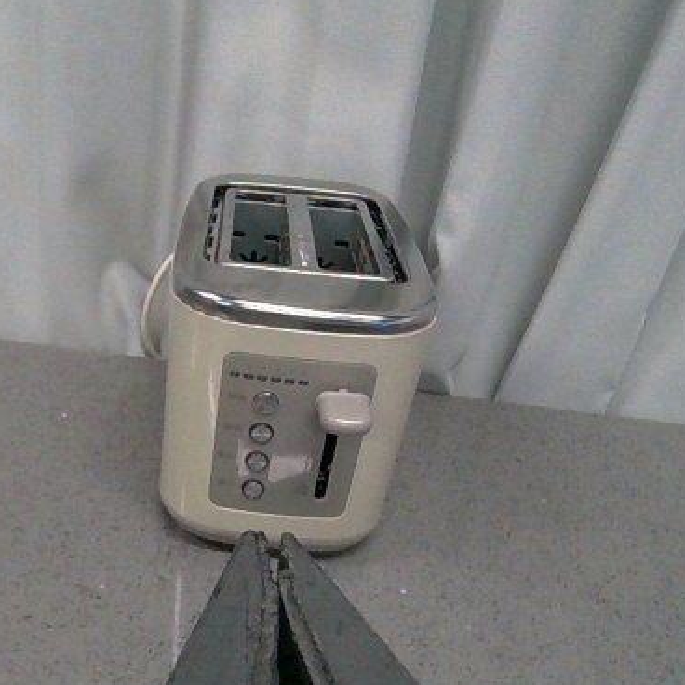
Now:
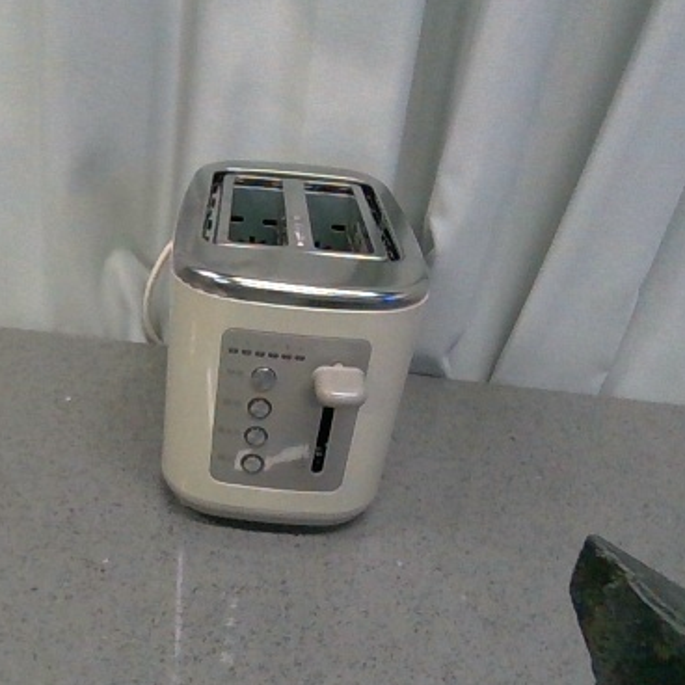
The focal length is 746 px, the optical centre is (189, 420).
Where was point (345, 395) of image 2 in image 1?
[350, 423]
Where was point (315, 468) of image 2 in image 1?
[318, 493]
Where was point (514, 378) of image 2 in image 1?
[519, 396]
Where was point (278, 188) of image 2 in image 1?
[281, 203]
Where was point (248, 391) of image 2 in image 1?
[250, 416]
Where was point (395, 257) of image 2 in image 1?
[401, 279]
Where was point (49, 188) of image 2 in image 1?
[46, 200]
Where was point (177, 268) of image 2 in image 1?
[177, 288]
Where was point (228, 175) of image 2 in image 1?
[229, 190]
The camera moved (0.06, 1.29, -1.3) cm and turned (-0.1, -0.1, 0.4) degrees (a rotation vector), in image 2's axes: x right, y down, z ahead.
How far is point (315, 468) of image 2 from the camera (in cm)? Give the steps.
Same point in image 1: (318, 493)
Lens distortion: small
Corrected for the turn = (318, 493) rotated by (0.1, 0.1, -0.4) degrees = (320, 491)
Parallax in y = 491 - 468 = 23 px
Pixels from centre = 491 - 420 = 71 px
Depth = (focal length * move down - pixels from centre * move ahead) / parallax = (746 * 1.29 - 71 * (-1.3)) / 23 = (962.34 - (-92.3)) / 23 = 1054.64 / 23 = 45.9 cm
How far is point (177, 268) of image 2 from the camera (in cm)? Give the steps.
Same point in image 1: (177, 288)
Lens distortion: small
Corrected for the turn = (177, 288) rotated by (0.1, 0.1, -0.4) degrees = (177, 287)
Parallax in y = 287 - 268 = 19 px
Pixels from centre = 287 - 420 = -133 px
Depth = (focal length * move down - pixels from centre * move ahead) / parallax = (746 * 1.29 - (-133) * (-1.3)) / 19 = (962.34 - 172.9) / 19 = 789.44 / 19 = 41.5 cm
